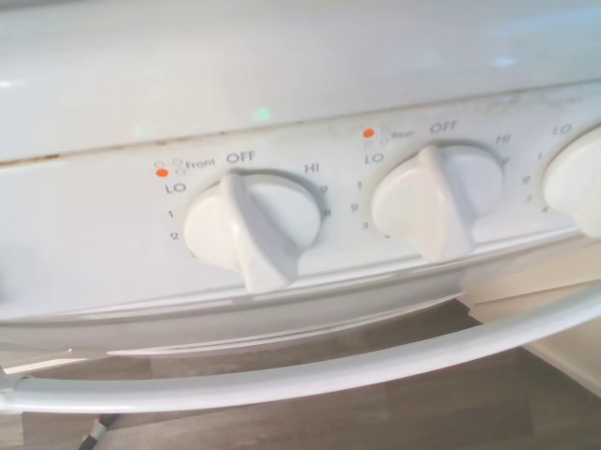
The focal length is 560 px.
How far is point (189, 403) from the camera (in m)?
0.285
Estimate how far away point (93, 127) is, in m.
0.168
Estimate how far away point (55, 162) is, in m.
0.176
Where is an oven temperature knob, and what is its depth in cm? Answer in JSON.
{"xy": [251, 225], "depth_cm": 18.9}
